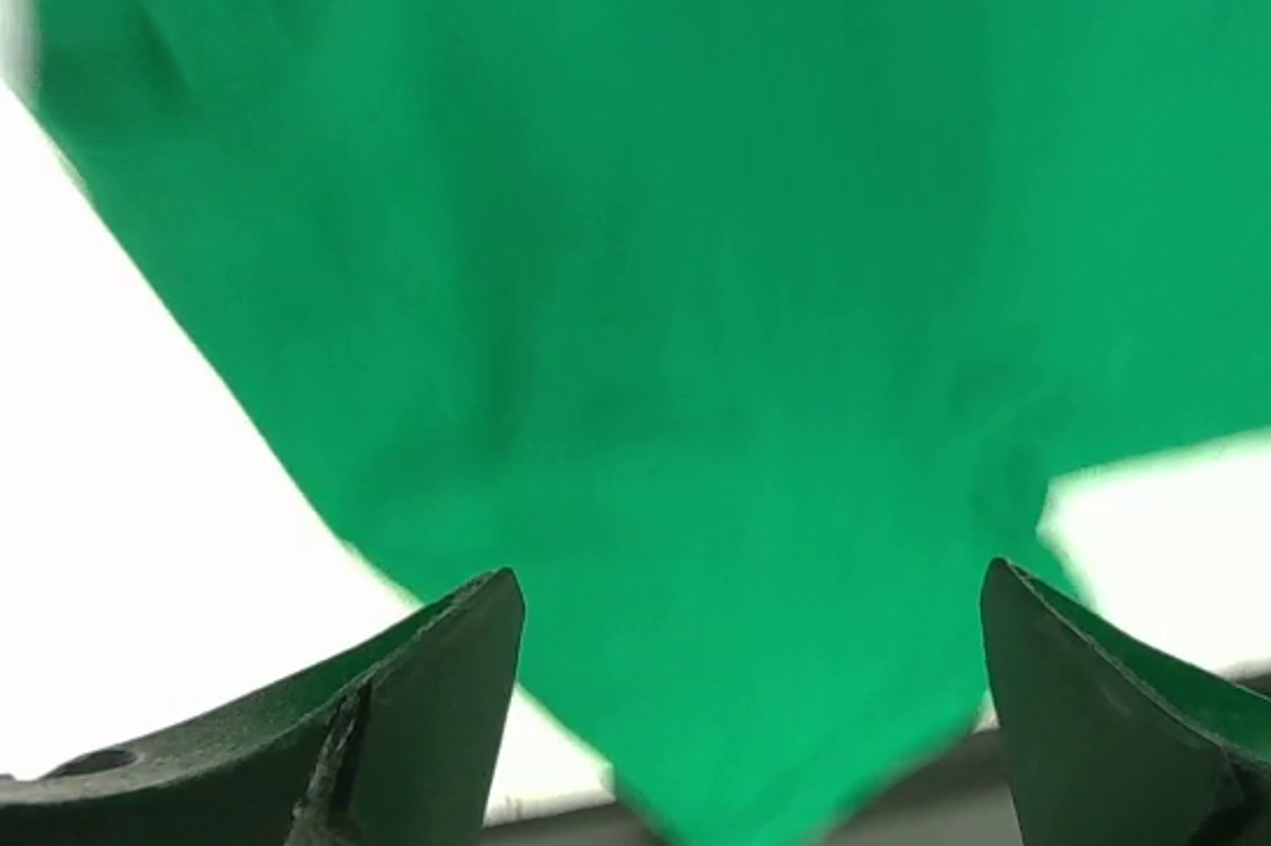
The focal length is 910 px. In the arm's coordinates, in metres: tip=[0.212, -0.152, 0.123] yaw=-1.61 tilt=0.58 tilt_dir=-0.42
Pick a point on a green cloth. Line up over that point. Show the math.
Green cloth: at (700, 335)
Going straight down, the gripper lands at: (653, 412)
Gap right in the image ≈ 0.013 m
Gap up in the image ≈ 0.022 m
Image right, in the arm's axes = (cos(yaw), sin(yaw)) = (cos(-1.61), sin(-1.61)) = (-0.039, -0.999)
Image up, in the arm's axes = (-sin(yaw), cos(yaw)) = (0.999, -0.039)
Move = gap right × image right + gap up × image up = 0.013 × (-0.039, -0.999) + 0.022 × (0.999, -0.039) = (0.021, -0.014) m
Goal = tip + move = (0.212, -0.152) + (0.021, -0.014) = (0.233, -0.166) m
Distance to move = √(0.021² + (-0.014)²) = 0.025 m
Lined up already (within 0.02 m)? 0.025 ≥ 0.02, so no
